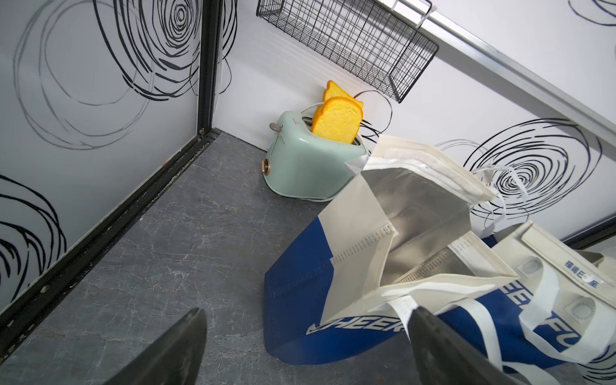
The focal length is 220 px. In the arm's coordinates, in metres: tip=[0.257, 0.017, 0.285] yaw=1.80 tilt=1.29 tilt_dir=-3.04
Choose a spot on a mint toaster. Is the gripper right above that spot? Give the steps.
Mint toaster: at (310, 167)
Spot straight below the gripper: below the picture
Error right in the picture: about 0.088 m
Error up in the picture: about 0.350 m
Picture right, in the arm's axes = (cos(yaw), sin(yaw)) = (cos(1.80), sin(1.80)) = (-0.227, 0.974)
Picture up, in the arm's axes = (-sin(yaw), cos(yaw)) = (-0.974, -0.227)
Move = error right * picture right + error up * picture up = 0.088 * (-0.227, 0.974) + 0.350 * (-0.974, -0.227) = (-0.361, 0.006) m
Goal = tip + move = (0.257, 0.017) + (-0.361, 0.006) = (-0.104, 0.023) m
Distance to move = sqrt((-0.361)^2 + 0.006^2) = 0.361 m
Lined up (within 0.02 m)? 0.361 >= 0.02, so no
